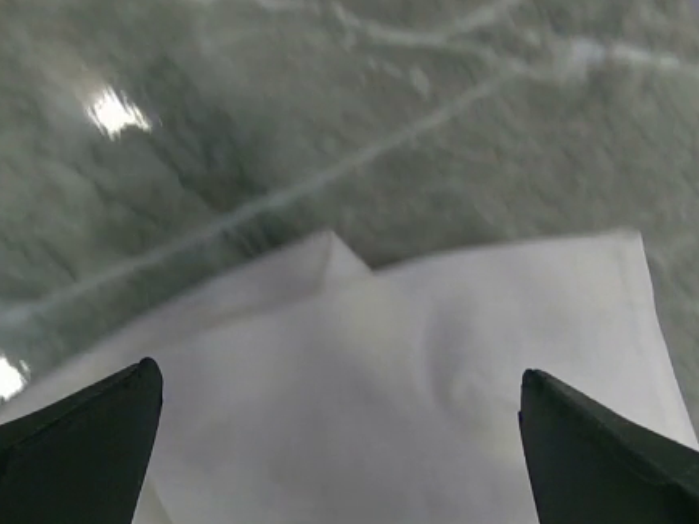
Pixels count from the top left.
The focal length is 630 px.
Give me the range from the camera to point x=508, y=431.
223 mm
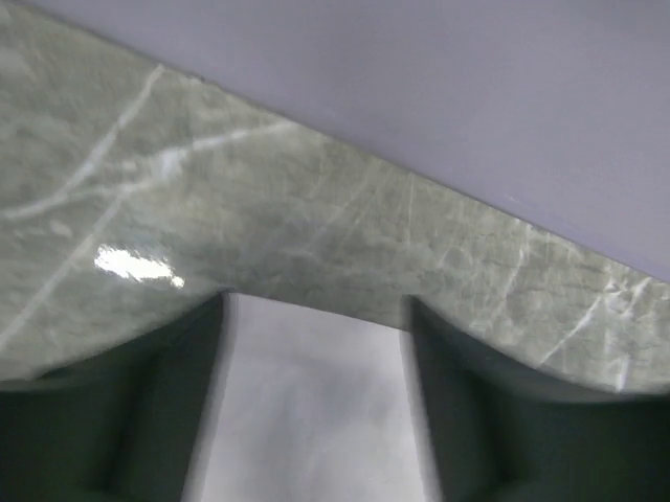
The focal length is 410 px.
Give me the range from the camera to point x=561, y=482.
62 mm
